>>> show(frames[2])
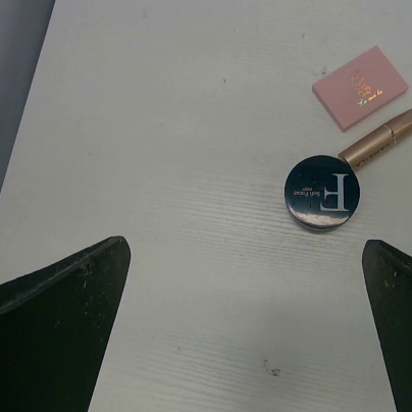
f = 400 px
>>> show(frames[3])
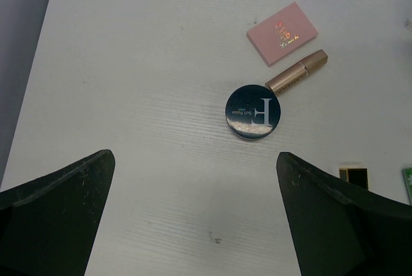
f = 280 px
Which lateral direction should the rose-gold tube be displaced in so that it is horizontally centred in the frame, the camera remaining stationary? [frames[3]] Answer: left
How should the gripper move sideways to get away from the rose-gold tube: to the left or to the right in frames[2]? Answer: left
